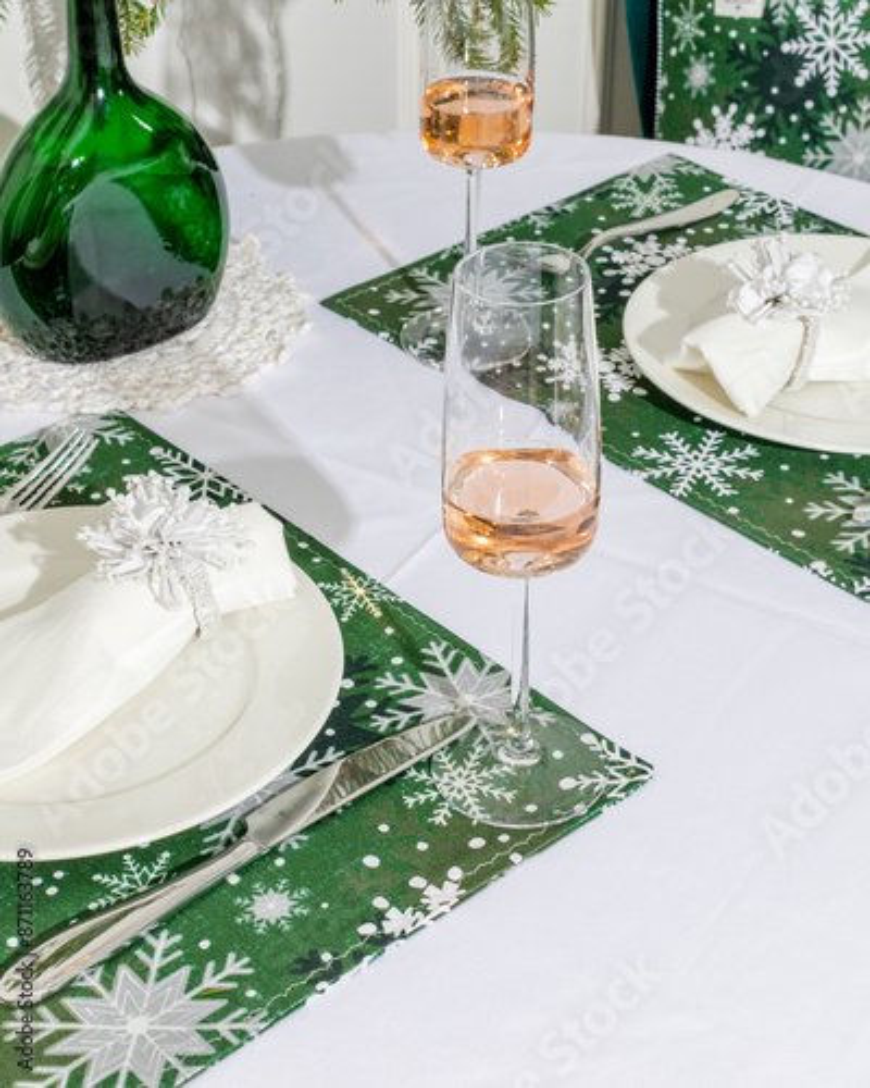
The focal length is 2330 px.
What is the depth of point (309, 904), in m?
0.858
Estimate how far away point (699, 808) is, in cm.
89.9
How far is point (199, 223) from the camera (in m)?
1.163
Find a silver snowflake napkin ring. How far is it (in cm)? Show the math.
Pixel: (168, 545)
Opposite edges: (107, 503), (220, 616)
Apparent span = sqrt((220 - 107)**2 + (616 - 503)**2) = 160 px
Actual span ~ 6.3 cm
Depth = focal length * actual span / apparent span = 2330 * 6.3 / 160 = 91.7 cm
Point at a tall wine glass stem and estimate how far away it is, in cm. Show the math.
Pixel: (518, 723)
Opposite edges: (518, 764), (520, 579)
Apparent span = sqrt((520 - 518)**2 + (764 - 579)**2) = 185 px
Actual span ~ 7.3 cm
Depth = focal length * actual span / apparent span = 2330 * 7.3 / 185 = 91.9 cm
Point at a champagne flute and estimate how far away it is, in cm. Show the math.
Pixel: (520, 503)
Opposite edges: (520, 242), (525, 825)
Apparent span = sqrt((525 - 520)**2 + (825 - 242)**2) = 583 px
Actual span ~ 21.5 cm
Depth = focal length * actual span / apparent span = 2330 * 21.5 / 583 = 85.9 cm
